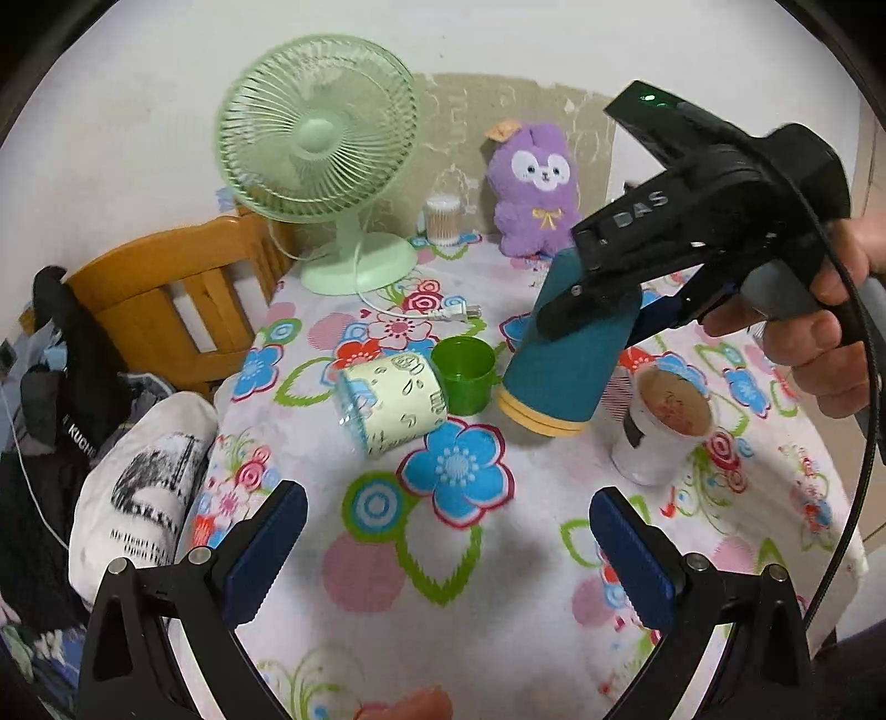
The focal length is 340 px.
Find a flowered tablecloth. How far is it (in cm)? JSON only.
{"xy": [454, 549], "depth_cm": 20.9}
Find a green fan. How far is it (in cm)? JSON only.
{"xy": [322, 150], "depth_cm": 24.6}
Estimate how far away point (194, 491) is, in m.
0.36
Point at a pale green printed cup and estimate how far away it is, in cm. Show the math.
Pixel: (391, 402)
Endpoints: (377, 357), (402, 444)
Apparent span = √((402 − 377)² + (444 − 357)²) = 91 px
Physical span ≈ 6.3 cm
Depth = focal length × physical span / apparent span = 340 × 6.3 / 91 = 23.5 cm
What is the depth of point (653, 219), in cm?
8.9
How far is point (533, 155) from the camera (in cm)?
39.7
